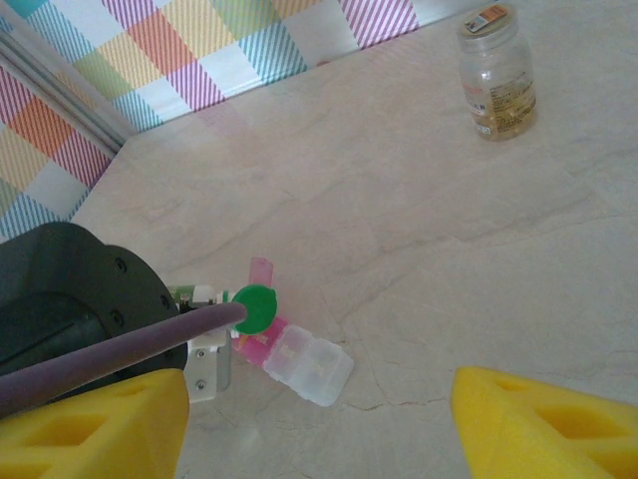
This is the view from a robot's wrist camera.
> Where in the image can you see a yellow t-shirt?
I can't tell, because I don't see any yellow t-shirt.
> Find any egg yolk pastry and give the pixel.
This photo doesn't show any egg yolk pastry.
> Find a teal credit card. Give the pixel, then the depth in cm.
This photo doesn't show any teal credit card.
